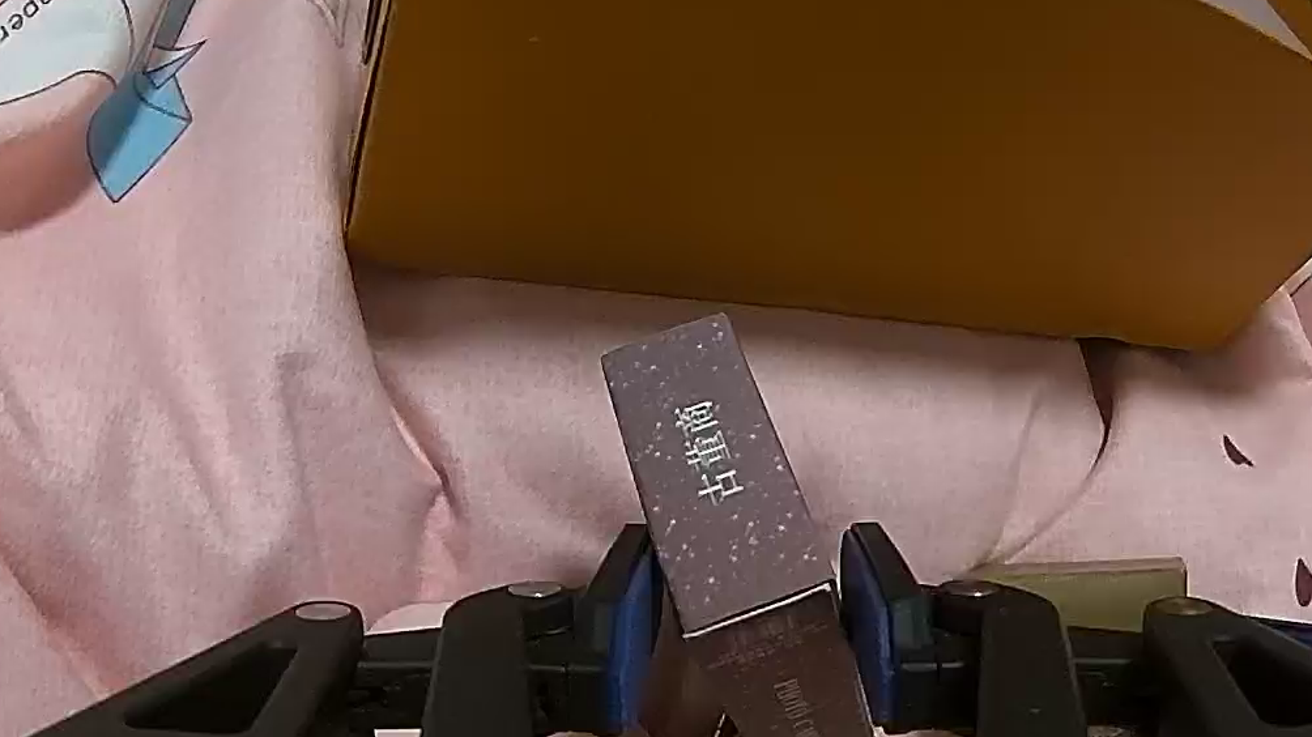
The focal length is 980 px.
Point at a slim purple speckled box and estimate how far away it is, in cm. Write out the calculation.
Position in the image: (721, 491)
Endpoints: (665, 578), (818, 530)
Size in the image = √((818 - 665)² + (578 - 530)²) = 160 px
Actual size ≈ 2.2 cm
Depth = focal length × actual size / size in the image = 980 × 2.2 / 160 = 13.5 cm
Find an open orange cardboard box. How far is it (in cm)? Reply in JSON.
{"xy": [860, 73], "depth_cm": 19.4}
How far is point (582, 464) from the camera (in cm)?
20.2
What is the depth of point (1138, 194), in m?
0.243
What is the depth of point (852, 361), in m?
0.249
